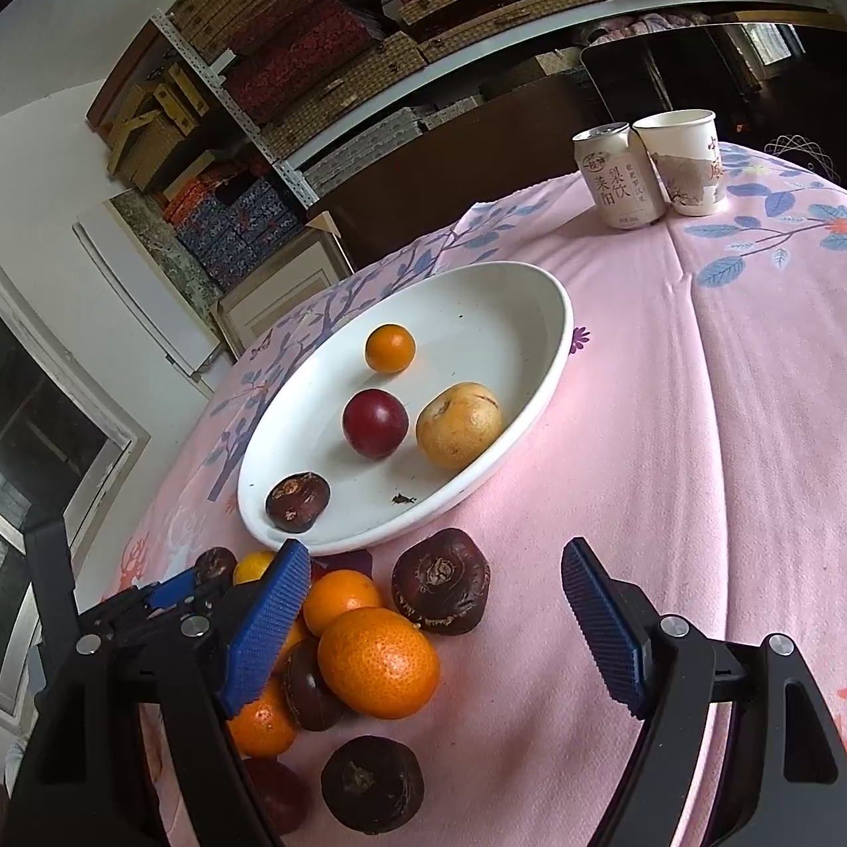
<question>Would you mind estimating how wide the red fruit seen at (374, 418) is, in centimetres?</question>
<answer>It measures about 3.8 centimetres.</answer>
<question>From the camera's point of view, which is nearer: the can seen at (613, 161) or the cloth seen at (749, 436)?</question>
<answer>It looks like the cloth is nearer.</answer>
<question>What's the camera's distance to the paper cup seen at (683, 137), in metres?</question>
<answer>Around 0.196 metres.</answer>
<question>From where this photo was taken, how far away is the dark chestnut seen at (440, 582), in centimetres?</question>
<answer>Close to 15.4 centimetres.</answer>
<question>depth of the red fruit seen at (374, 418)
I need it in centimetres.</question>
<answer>Maybe 22.5 centimetres.</answer>
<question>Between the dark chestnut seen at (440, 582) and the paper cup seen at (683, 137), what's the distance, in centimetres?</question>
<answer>I'd say 33.3 centimetres.</answer>
